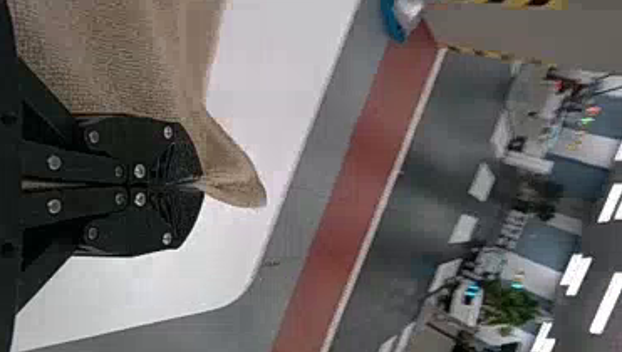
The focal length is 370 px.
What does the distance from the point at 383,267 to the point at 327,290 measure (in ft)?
3.580

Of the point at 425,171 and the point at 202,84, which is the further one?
the point at 425,171

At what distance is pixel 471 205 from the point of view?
22.514 ft

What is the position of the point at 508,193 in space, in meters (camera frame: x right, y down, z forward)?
(6.757, 0.602, 12.099)

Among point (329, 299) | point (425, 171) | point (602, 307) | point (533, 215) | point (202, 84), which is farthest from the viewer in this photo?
point (533, 215)

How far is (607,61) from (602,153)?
41.257ft

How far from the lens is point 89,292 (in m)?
0.279

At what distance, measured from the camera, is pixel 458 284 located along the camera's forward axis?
7.431 m

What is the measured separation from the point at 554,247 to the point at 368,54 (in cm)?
1500.7

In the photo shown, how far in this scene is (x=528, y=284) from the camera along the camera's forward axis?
1371.9cm

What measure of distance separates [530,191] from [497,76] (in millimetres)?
10677

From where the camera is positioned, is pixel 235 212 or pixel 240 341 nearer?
pixel 235 212

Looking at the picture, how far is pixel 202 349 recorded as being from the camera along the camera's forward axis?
5.601 feet

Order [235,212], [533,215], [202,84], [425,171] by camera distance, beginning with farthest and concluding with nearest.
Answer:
[533,215]
[425,171]
[235,212]
[202,84]

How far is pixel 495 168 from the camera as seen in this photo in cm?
765.2

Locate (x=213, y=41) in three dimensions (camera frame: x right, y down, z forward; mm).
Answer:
(-75, -105, 286)

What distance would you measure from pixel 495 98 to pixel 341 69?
422.4cm

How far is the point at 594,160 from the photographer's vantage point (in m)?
11.842

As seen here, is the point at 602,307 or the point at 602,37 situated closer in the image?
the point at 602,37

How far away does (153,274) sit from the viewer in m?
0.319

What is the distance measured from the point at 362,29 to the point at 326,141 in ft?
2.016

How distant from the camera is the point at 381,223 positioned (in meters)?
3.145

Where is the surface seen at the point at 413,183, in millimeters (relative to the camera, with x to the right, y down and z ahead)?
(984, 73, 3458)
